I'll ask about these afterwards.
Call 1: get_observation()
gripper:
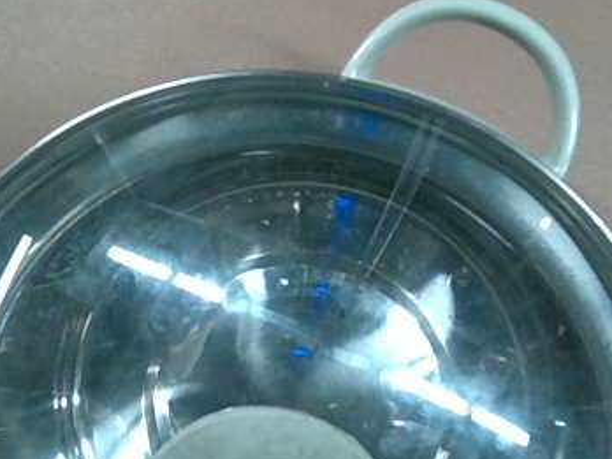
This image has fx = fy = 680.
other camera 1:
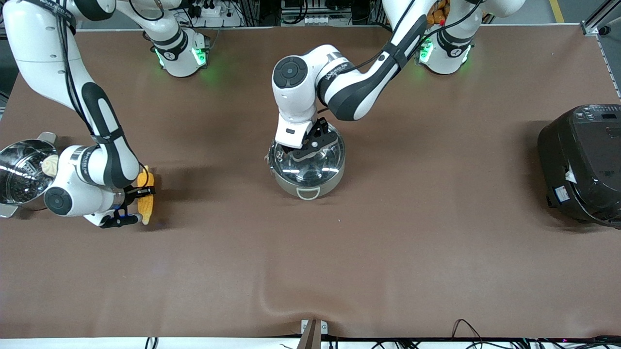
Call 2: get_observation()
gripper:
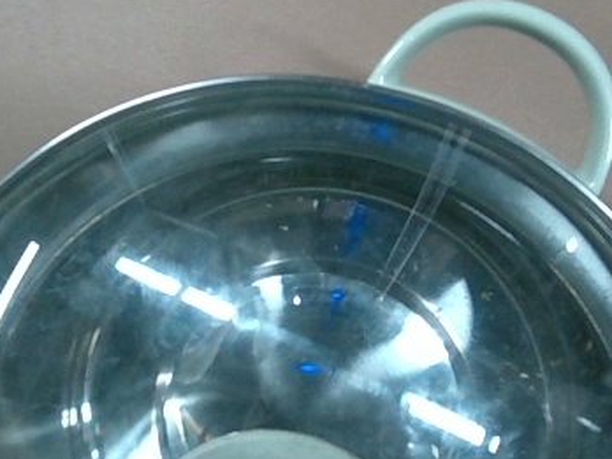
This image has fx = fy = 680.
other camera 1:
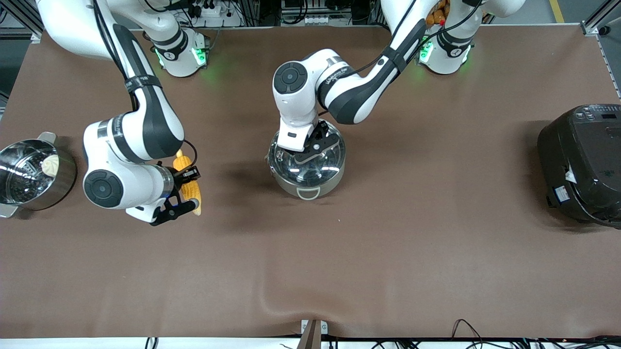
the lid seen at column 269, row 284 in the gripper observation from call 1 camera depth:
25 centimeters.
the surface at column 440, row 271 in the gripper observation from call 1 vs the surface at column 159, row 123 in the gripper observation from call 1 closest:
The surface at column 159, row 123 in the gripper observation from call 1.
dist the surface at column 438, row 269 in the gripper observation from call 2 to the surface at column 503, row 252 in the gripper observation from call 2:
3 centimeters.
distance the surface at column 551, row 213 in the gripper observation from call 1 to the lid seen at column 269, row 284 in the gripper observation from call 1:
10 centimeters.
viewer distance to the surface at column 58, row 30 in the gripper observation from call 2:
33 centimeters.
